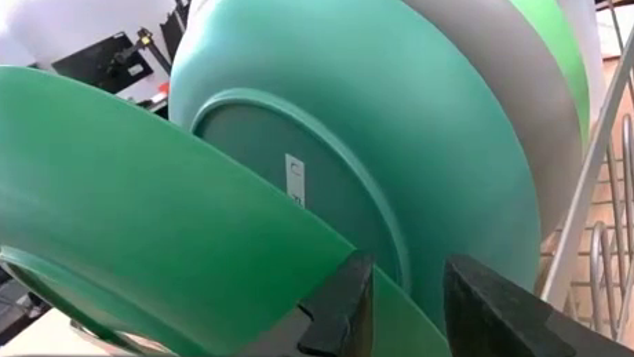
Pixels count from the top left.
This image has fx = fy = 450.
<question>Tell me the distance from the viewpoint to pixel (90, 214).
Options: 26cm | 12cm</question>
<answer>12cm</answer>
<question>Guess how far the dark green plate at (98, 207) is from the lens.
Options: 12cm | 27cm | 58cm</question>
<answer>12cm</answer>
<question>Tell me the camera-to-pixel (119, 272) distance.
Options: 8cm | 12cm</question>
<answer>12cm</answer>
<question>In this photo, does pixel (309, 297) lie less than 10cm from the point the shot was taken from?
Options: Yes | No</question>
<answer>Yes</answer>
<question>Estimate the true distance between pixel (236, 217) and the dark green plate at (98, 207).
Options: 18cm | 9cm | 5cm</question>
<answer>5cm</answer>
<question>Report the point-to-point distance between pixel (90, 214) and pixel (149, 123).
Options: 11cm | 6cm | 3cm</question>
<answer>3cm</answer>
